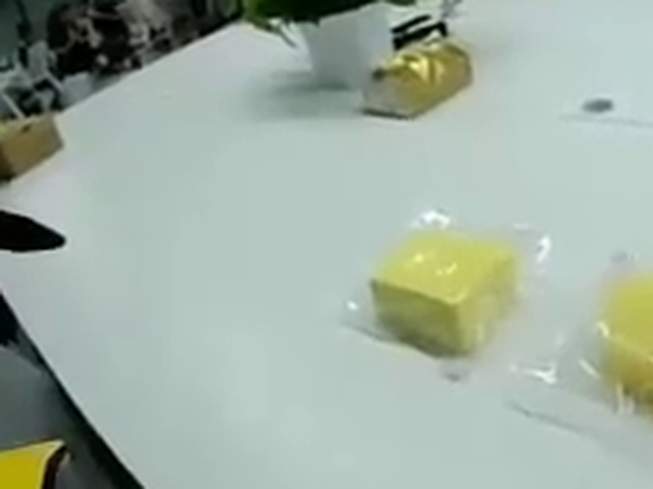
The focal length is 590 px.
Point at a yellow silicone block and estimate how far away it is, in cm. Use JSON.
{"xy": [443, 290], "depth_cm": 38.9}
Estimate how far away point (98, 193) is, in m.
0.913
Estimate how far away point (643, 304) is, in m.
0.322
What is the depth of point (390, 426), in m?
0.350
